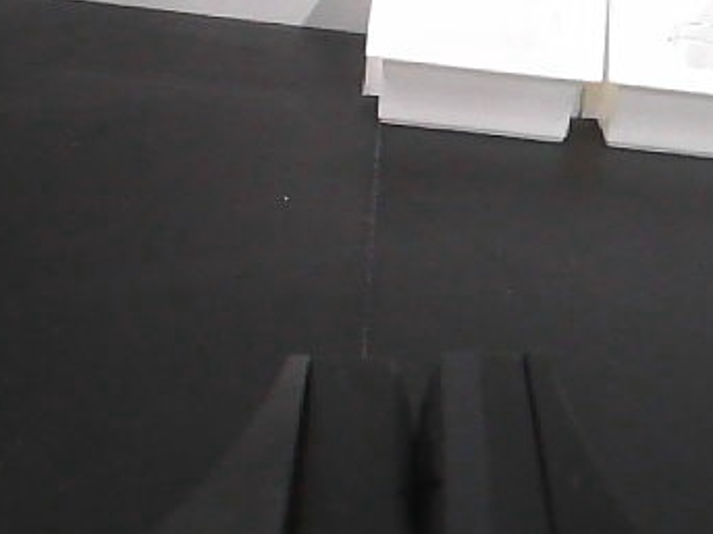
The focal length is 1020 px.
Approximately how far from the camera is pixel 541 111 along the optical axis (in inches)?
26.49

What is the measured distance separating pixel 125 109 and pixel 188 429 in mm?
325

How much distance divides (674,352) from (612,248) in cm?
9.9

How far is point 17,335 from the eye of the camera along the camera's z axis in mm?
439

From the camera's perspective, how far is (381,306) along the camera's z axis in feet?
1.590

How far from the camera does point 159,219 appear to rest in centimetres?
54.0

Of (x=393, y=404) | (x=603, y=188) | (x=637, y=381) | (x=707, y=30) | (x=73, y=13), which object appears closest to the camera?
(x=393, y=404)

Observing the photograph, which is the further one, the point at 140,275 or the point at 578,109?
the point at 578,109

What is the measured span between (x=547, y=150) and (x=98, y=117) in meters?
0.288

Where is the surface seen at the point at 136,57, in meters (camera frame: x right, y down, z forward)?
(-0.161, -0.154, 0.753)

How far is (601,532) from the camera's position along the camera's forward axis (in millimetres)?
84

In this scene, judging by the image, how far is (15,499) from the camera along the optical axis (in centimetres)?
36.0

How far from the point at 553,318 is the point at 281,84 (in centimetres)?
32.5

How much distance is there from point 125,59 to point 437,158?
25.6cm

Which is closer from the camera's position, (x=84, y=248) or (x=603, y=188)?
(x=84, y=248)

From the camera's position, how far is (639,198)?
2.022ft

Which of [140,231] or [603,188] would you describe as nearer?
[140,231]

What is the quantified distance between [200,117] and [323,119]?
0.080 metres

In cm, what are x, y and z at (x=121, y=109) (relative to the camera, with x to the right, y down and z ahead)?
(-15.1, -10.2, 66.5)

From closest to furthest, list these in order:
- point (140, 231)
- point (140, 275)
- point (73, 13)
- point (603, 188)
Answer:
1. point (140, 275)
2. point (140, 231)
3. point (603, 188)
4. point (73, 13)

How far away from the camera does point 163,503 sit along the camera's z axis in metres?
0.363

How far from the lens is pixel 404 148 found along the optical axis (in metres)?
0.651

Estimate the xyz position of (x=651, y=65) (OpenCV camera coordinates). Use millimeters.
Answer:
(190, -130, 647)
